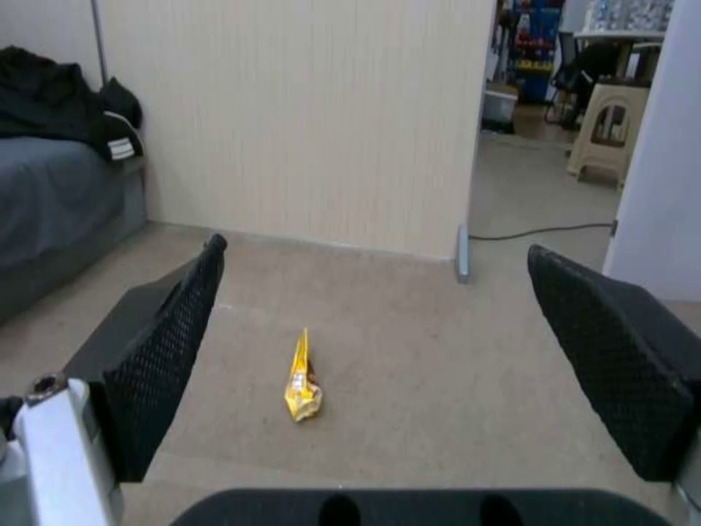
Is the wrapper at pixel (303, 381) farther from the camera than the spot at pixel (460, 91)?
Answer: No.
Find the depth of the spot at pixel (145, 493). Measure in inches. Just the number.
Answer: 21.9
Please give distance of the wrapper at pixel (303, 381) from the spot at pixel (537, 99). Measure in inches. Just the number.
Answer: 259.6
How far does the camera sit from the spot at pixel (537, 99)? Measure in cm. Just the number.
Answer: 602.0
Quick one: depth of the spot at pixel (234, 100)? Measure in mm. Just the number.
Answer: 1192
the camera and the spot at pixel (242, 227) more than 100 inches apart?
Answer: No.
